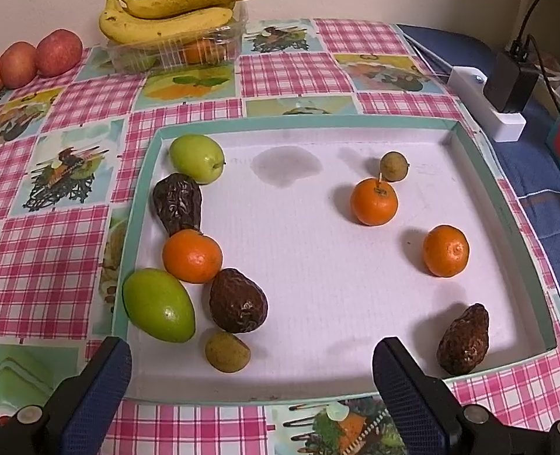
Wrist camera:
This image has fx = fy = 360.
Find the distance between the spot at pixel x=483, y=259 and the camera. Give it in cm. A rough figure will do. Depth: 25 cm.
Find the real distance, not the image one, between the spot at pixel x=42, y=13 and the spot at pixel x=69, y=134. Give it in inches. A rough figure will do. About 13 in, straight-line.
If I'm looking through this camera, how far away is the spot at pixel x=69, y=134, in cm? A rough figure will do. Looks like 34 cm.
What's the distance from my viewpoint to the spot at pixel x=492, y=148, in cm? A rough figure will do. Close to 33 cm.
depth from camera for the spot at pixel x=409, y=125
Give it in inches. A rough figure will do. Around 13 in.
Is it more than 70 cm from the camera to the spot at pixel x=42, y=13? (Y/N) N
